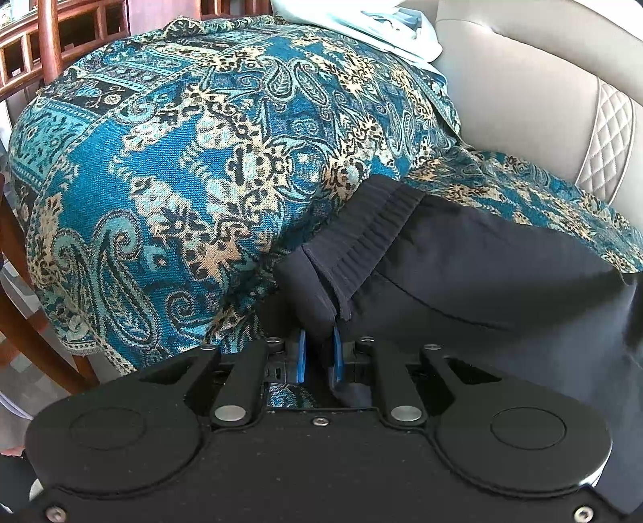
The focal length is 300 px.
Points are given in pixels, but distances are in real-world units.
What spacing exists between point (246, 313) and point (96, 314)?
0.319 feet

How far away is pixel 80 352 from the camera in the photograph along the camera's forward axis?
18.1 cm

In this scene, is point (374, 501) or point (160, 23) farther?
point (160, 23)

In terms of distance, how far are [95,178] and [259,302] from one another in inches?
5.18

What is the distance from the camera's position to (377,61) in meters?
0.36

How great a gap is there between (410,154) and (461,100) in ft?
0.72

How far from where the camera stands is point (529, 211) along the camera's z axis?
28.6 centimetres

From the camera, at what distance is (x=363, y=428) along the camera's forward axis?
0.06 metres

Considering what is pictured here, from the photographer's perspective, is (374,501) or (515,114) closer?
(374,501)

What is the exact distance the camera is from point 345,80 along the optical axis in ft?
0.94

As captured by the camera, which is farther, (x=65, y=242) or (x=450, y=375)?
(x=65, y=242)

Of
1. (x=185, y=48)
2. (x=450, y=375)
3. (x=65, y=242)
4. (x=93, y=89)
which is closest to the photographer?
(x=450, y=375)

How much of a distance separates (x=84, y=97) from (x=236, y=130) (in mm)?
126

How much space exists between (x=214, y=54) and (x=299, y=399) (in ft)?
0.93

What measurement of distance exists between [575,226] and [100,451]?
0.44 m

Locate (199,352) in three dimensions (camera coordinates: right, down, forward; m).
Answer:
(-0.038, 0.031, 0.086)

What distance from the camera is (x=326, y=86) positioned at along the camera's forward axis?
10.33 inches

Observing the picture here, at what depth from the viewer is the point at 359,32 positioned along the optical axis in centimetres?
36.9

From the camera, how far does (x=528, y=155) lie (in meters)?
0.40

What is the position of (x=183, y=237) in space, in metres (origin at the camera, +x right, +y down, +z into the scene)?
(-0.079, -0.009, 0.159)

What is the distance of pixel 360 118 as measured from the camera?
0.28 meters

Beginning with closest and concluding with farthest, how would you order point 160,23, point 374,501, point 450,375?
point 374,501
point 450,375
point 160,23

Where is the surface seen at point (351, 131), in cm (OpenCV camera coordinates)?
(3.1, -11.7, 27.2)
